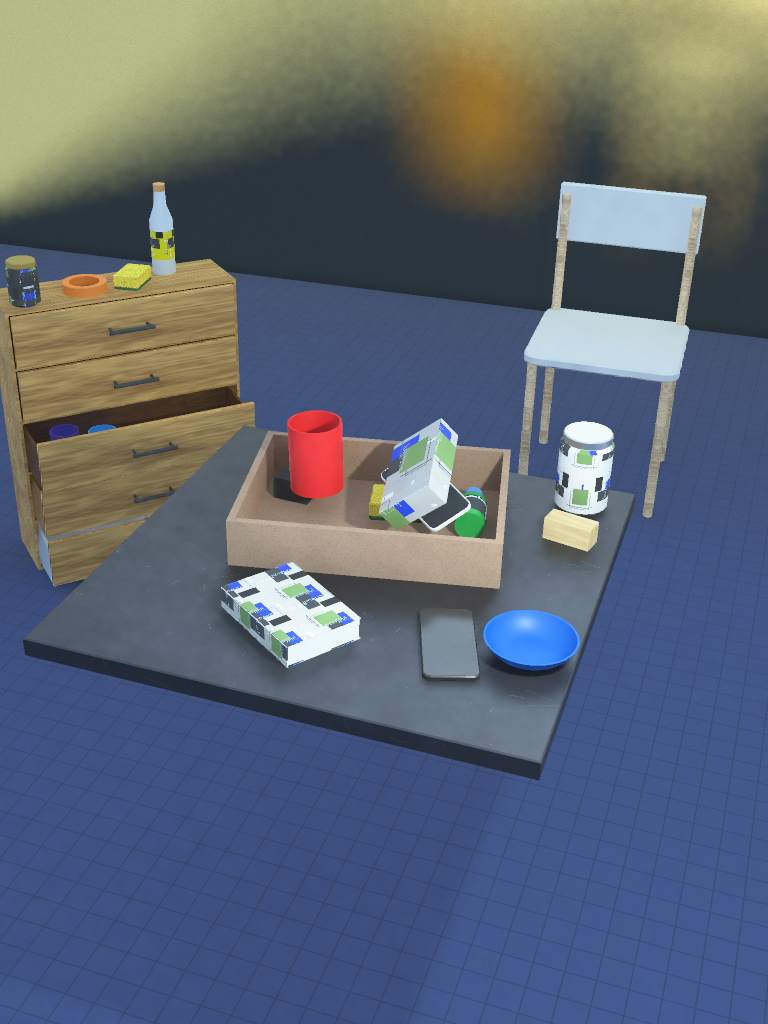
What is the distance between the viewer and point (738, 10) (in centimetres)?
443.2

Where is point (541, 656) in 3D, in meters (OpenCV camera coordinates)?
(0.209, 0.191, 1.656)

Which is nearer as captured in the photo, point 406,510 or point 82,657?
point 82,657

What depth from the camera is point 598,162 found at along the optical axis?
4819mm

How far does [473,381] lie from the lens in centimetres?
452.0

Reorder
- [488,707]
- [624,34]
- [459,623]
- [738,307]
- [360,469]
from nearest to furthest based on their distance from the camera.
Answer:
[488,707], [459,623], [360,469], [624,34], [738,307]

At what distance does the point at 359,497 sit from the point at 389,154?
3.33m

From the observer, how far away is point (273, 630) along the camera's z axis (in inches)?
64.67

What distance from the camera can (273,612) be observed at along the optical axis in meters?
1.68

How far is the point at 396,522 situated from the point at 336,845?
3.060 ft

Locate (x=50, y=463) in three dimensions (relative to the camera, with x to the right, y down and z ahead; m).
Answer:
(-0.824, -0.120, 3.090)

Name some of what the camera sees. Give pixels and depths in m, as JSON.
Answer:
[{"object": "box", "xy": [419, 474], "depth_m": 1.829}, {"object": "phone", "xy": [448, 645], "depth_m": 1.665}]

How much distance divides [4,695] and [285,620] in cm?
146.2

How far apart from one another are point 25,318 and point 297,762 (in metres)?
1.25

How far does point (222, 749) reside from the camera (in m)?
2.74

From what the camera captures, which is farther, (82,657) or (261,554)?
(261,554)

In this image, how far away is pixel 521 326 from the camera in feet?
16.43

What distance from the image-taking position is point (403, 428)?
4.17 metres
